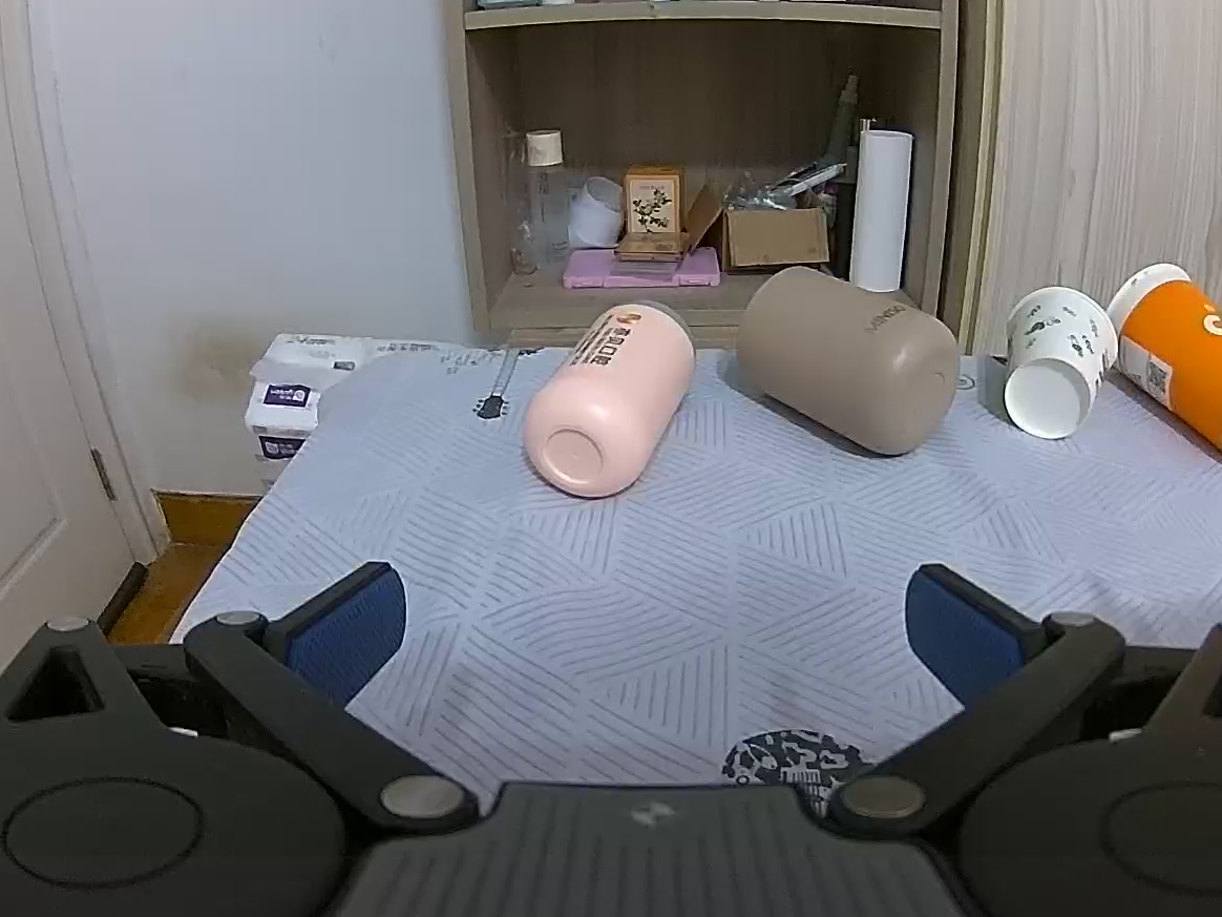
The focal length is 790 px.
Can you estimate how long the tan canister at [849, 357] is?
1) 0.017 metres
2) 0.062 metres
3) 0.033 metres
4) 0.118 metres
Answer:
4
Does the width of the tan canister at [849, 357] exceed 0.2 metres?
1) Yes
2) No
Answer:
2
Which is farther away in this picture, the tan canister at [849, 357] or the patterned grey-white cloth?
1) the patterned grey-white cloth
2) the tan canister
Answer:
2
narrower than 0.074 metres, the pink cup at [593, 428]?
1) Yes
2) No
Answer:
1
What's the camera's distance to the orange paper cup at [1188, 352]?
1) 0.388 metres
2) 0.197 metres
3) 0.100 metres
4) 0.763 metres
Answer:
1
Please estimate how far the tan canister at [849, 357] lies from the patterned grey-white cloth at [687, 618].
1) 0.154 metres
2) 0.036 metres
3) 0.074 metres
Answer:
1
